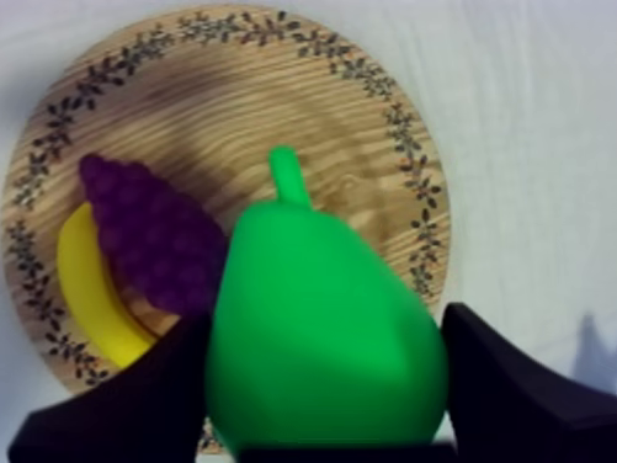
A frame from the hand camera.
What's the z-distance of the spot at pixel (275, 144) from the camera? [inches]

12.9 in

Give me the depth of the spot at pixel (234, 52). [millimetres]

307 mm

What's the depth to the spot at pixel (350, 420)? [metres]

0.100 m

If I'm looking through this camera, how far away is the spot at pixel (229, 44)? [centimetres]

30.5 cm

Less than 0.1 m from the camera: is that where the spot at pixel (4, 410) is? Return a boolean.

false

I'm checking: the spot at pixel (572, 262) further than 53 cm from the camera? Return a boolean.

false

